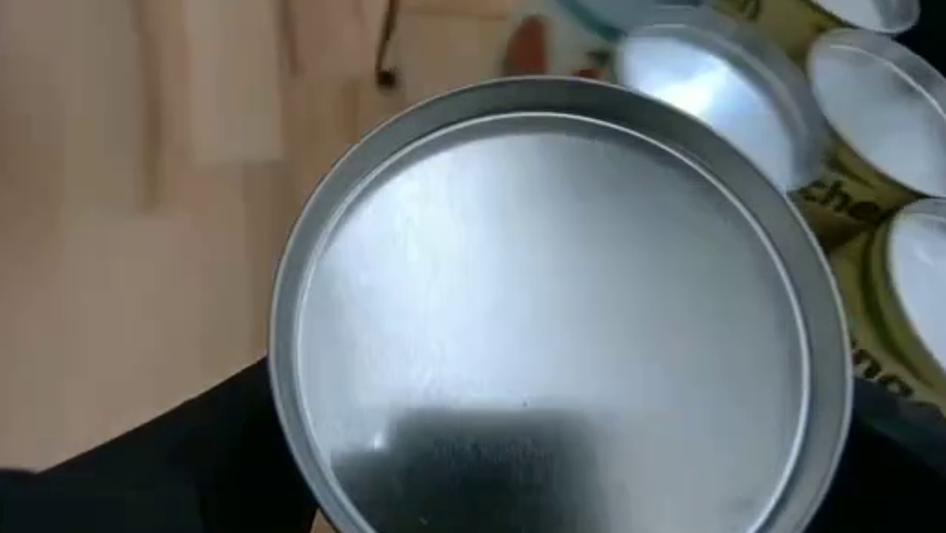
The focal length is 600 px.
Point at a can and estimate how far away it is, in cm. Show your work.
Location: (561, 313)
Endpoints: (270, 323), (844, 323)
Apparent size = 844 - 270 = 574 px
Actual size: about 7.5 cm
Depth = focal length * actual size / apparent size = 600 * 7.5 / 574 = 7.8 cm
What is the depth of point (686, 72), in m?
0.18
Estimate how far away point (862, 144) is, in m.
0.18
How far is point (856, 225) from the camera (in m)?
0.18
